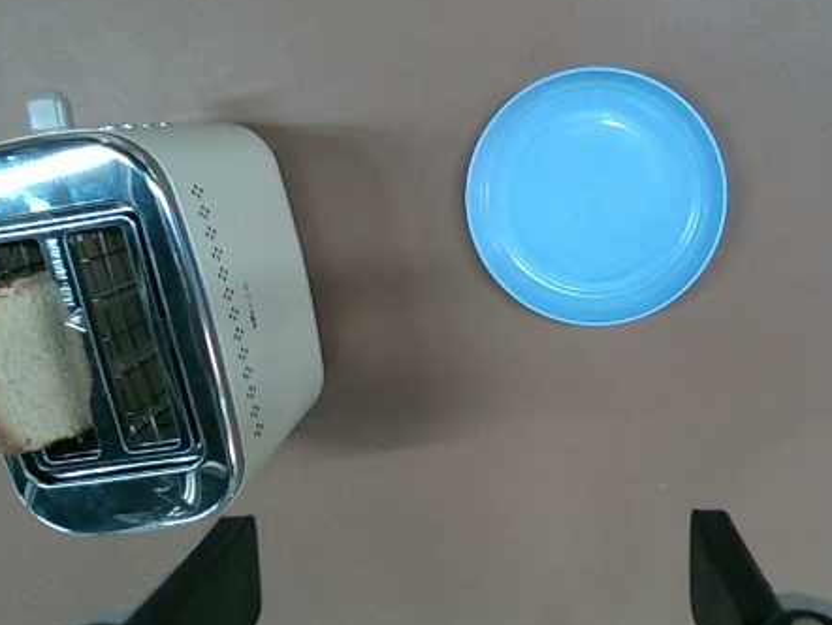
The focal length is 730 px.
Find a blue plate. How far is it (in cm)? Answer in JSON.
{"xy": [597, 187], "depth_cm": 57.2}
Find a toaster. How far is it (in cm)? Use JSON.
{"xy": [162, 232], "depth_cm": 41.7}
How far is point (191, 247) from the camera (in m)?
0.43
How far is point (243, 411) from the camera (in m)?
0.46
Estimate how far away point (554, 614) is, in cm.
66.2
